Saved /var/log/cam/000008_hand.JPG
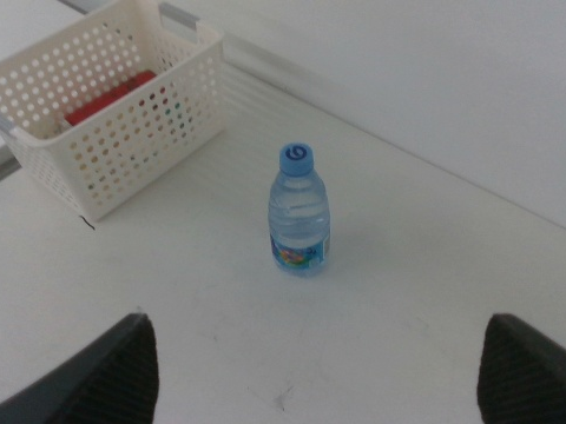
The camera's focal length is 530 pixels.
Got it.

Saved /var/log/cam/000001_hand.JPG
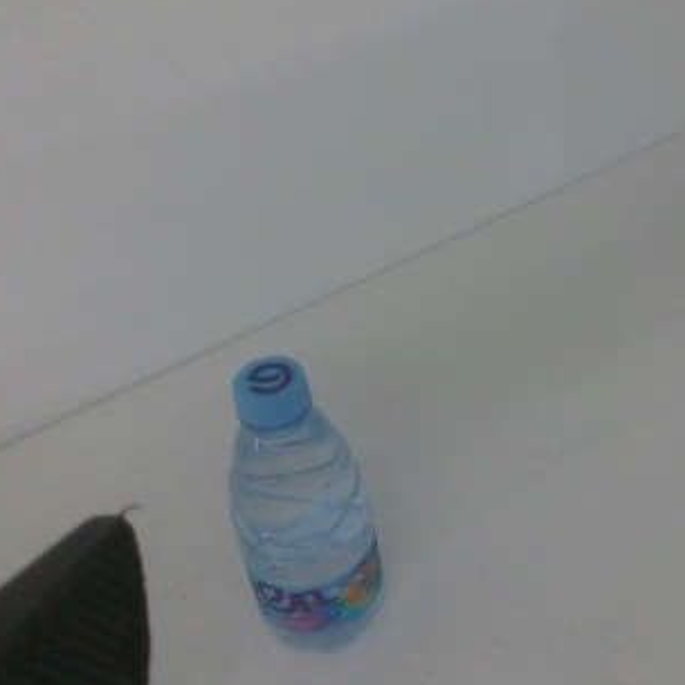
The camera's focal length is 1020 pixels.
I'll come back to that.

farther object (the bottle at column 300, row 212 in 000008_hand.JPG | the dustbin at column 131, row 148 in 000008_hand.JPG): The dustbin
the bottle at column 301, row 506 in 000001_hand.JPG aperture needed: 6 centimetres
